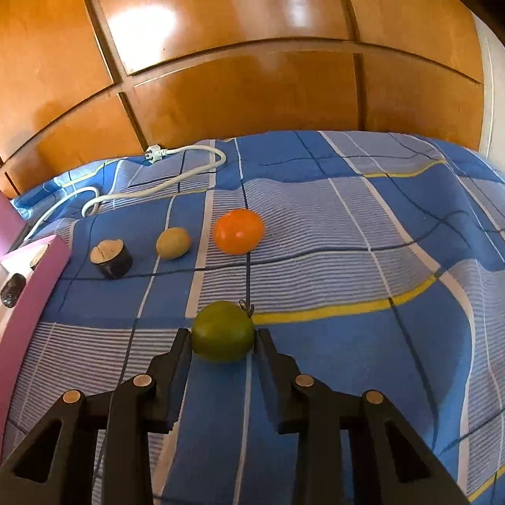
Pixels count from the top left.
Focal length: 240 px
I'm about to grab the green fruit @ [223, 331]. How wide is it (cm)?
3.1
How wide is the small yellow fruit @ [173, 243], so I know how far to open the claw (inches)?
1.2
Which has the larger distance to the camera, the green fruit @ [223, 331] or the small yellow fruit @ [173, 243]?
small yellow fruit
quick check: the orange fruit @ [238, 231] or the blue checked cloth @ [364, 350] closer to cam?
blue checked cloth
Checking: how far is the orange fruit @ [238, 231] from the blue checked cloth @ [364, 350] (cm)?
11.3
